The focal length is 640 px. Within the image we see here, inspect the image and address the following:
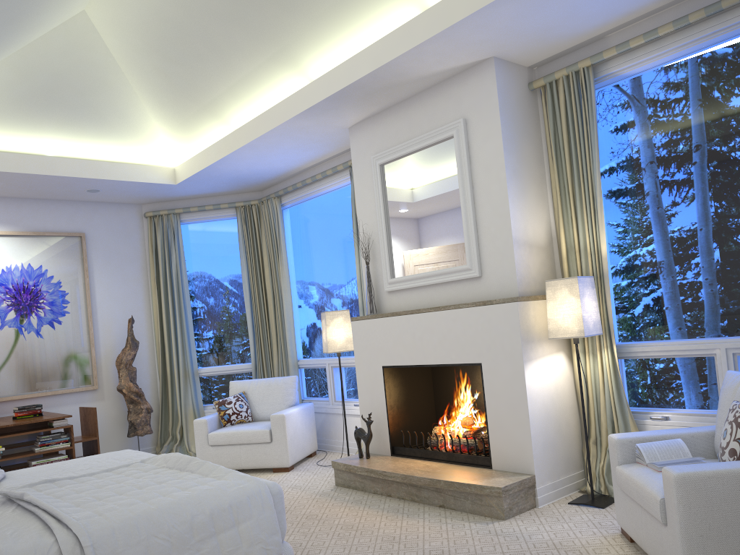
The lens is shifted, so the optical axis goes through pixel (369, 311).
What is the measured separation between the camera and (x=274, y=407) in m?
5.39

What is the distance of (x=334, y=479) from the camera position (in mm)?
4547

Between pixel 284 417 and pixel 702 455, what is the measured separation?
9.94ft

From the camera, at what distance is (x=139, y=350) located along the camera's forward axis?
20.5ft

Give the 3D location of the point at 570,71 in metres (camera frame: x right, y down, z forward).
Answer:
(1.13, -1.35, 3.59)

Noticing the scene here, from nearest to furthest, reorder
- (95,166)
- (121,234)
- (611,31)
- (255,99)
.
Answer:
(611,31) → (255,99) → (95,166) → (121,234)

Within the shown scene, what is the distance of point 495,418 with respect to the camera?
3618mm

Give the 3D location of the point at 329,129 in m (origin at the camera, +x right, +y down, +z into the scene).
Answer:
(-0.29, -1.32, 4.62)

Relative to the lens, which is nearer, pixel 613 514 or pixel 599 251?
pixel 613 514

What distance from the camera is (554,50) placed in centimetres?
361

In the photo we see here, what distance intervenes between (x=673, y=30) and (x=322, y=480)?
347 centimetres

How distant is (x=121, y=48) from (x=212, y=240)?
2160mm

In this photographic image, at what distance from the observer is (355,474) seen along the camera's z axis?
4.18 m

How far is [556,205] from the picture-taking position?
12.2 ft

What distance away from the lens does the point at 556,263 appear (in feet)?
12.5

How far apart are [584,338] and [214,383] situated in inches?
153

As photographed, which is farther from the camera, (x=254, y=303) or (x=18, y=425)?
(x=254, y=303)

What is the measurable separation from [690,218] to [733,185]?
0.82 ft

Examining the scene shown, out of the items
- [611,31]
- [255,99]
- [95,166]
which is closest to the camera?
[611,31]

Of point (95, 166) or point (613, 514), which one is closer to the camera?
point (613, 514)

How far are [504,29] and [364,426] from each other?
268cm

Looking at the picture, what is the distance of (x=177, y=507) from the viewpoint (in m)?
2.11

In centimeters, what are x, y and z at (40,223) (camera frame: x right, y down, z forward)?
(-297, -80, 577)
